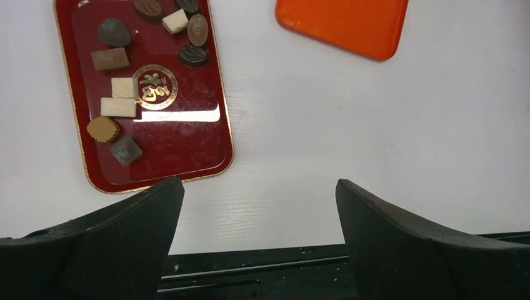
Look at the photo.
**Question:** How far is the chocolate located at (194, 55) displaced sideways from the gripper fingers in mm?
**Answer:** left 88

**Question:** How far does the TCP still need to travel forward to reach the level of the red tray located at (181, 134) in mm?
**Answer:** 148

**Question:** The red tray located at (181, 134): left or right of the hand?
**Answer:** left

